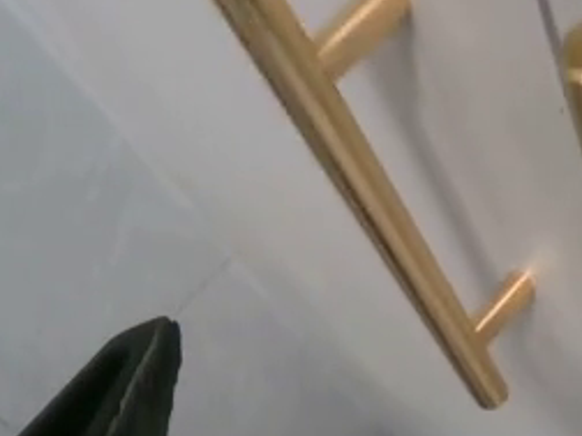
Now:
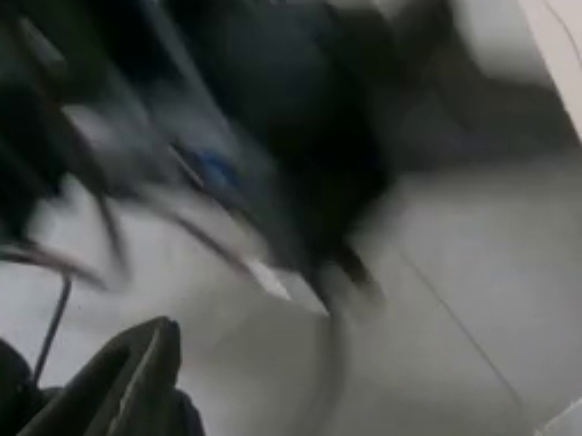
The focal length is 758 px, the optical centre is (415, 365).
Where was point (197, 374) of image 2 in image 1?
out of view
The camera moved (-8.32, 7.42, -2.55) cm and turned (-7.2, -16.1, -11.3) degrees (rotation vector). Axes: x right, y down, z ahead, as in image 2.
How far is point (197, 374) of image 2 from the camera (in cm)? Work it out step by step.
In image 1: out of view, so can't triangulate
Depth ≈ 71.8 cm
